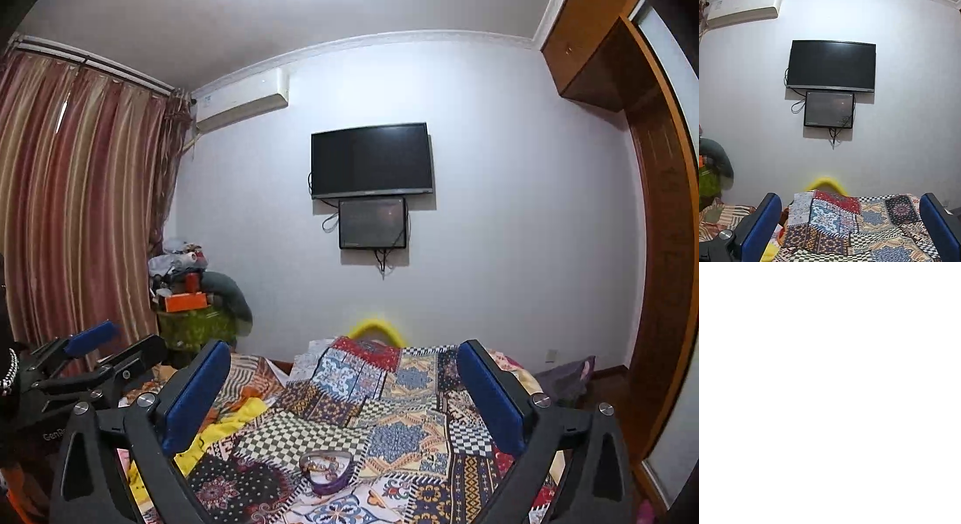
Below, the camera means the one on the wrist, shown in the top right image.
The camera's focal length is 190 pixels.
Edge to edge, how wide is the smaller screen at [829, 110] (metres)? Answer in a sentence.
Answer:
In reality, the smaller screen at [829, 110] is 0.39m wide.
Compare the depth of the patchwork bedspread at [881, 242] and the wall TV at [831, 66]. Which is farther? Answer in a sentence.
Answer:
As for the patchwork bedspread at [881, 242] and the wall TV at [831, 66], the farther away is the wall TV.
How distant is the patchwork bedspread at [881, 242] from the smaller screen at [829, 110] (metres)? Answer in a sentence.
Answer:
The straight-line distance between the smaller screen at [829, 110] and the patchwork bedspread at [881, 242] is 1.13m.
